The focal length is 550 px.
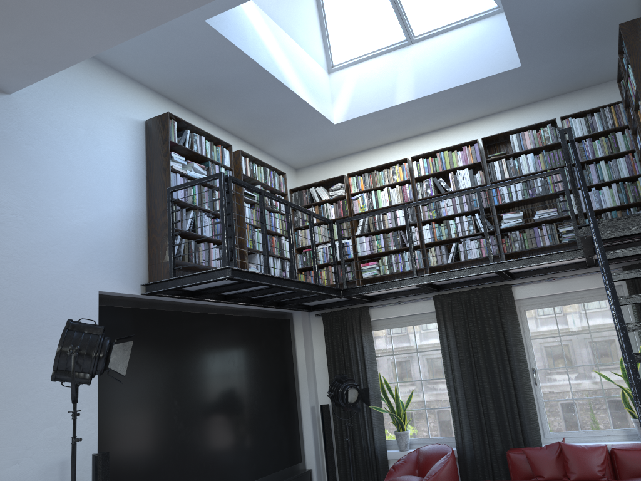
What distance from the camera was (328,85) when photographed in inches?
272

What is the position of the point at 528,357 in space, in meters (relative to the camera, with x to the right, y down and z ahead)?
(2.40, 1.61, 6.40)

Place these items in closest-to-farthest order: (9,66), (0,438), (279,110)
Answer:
1. (0,438)
2. (9,66)
3. (279,110)

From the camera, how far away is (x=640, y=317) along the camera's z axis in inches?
227

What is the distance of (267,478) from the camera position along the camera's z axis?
617 centimetres

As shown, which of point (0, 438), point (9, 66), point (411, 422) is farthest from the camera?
point (411, 422)

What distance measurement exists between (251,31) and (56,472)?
13.2ft

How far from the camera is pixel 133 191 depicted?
16.6ft

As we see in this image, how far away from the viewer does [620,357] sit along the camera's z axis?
19.7 ft

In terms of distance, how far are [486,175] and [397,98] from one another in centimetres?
144

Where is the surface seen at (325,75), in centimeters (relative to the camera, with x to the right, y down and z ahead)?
(6, -177, 690)

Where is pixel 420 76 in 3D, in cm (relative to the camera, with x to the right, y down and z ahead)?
(116, -164, 643)

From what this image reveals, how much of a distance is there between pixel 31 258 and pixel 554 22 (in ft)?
16.1

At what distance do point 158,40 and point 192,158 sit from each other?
1.27 metres

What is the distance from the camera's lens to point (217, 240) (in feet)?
18.3

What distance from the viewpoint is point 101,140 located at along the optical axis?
15.9 feet

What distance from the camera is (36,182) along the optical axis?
418 centimetres

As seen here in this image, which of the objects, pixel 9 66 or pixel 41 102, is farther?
pixel 41 102

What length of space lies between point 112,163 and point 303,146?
3011mm

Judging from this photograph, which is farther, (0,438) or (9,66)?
(9,66)

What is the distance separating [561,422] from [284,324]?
3423 mm

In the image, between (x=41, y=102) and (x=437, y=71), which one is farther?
(x=437, y=71)

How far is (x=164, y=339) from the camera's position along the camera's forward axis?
17.0 feet
